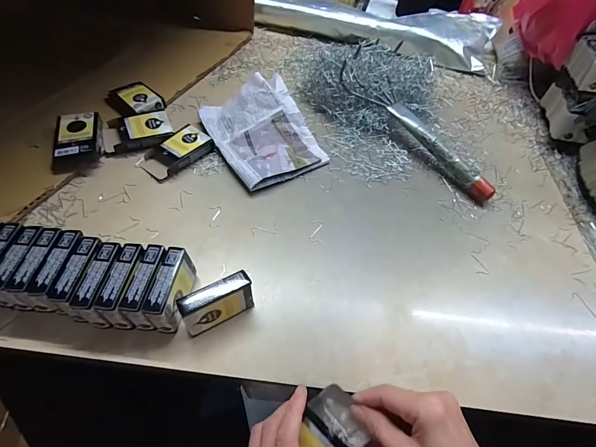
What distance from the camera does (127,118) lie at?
0.506 m

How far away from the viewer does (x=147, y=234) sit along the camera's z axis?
0.419 m

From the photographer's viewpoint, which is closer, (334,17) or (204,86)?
(204,86)

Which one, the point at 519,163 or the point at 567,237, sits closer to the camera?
the point at 567,237

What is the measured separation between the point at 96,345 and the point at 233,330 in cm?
13.8

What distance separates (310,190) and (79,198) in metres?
0.315

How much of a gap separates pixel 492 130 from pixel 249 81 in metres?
0.443

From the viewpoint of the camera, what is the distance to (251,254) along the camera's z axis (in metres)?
0.420

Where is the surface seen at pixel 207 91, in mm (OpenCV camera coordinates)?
(-166, -242, 611)

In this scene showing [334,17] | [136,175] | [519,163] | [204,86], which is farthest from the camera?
[334,17]

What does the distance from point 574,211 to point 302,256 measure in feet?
1.367

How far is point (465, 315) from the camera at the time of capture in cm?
38.9

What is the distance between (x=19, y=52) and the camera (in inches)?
25.46

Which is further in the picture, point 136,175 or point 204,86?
point 204,86

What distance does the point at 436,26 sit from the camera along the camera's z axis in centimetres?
71.2

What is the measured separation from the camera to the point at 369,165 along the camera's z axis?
0.525m

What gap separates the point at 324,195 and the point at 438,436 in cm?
31.4

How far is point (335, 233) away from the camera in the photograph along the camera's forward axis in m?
0.442

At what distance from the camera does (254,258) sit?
1.363ft

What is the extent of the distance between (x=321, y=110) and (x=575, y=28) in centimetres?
42.4

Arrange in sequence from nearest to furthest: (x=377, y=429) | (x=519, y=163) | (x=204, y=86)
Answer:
1. (x=377, y=429)
2. (x=519, y=163)
3. (x=204, y=86)

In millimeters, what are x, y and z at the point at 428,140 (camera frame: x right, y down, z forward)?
(203, -130, 519)

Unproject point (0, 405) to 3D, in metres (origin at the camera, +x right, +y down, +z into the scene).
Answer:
(-0.327, 0.200, 0.367)
